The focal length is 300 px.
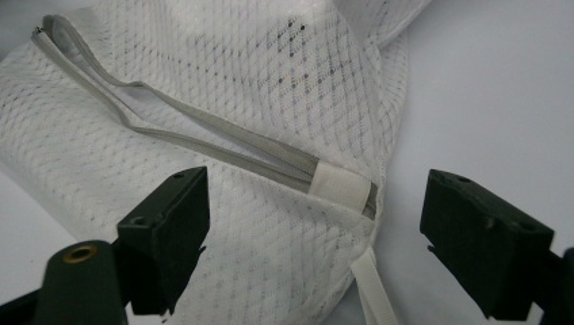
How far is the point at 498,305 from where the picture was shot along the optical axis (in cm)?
6.8

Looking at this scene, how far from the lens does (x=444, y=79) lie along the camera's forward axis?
189mm

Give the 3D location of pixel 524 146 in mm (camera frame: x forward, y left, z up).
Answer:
(156, -128, 8)

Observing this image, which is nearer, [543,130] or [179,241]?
[179,241]

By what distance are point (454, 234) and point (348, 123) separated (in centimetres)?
7.0

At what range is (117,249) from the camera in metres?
0.06

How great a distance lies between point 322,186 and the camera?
0.12 meters

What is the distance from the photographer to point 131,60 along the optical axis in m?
0.19

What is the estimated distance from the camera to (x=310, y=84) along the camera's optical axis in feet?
0.47

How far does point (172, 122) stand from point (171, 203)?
118mm

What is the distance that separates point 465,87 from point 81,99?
0.812ft

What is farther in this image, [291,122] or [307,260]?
[291,122]

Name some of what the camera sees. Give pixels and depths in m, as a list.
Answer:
- white strap (372,290): 0.097 m

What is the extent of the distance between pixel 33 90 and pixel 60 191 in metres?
0.08

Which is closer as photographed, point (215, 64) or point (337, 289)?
point (337, 289)

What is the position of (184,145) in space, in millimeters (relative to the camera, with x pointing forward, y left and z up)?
(167, 58, 10)

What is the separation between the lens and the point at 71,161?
167 millimetres

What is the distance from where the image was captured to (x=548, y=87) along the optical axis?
0.587 feet
